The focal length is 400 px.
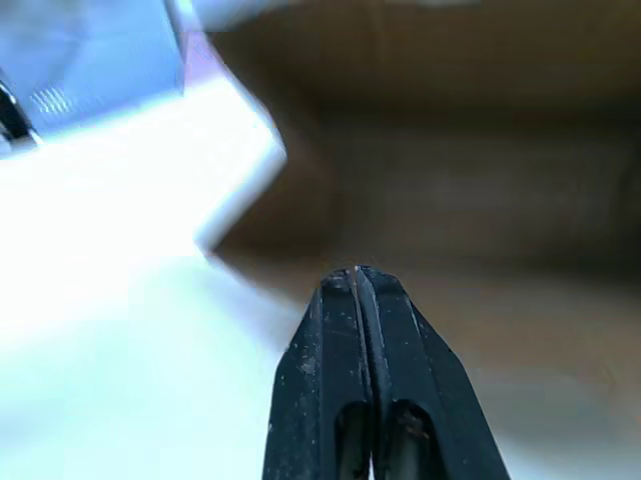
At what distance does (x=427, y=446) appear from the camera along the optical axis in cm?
5.5

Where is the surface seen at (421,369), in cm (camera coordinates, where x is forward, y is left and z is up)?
(6.1, -1.6, -2.0)

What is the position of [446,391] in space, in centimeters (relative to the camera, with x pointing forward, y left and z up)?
(5.9, -2.0, -2.3)

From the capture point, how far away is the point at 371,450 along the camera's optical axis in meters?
0.061

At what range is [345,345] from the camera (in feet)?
0.215

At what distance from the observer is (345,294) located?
0.078 metres

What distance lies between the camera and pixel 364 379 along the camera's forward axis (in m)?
0.061

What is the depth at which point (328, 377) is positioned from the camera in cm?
6.0

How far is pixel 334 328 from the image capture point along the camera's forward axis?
6.9 centimetres

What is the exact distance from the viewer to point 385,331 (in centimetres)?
6.7

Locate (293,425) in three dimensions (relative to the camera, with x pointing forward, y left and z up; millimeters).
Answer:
(56, 3, -26)

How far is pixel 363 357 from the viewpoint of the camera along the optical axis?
0.214 feet
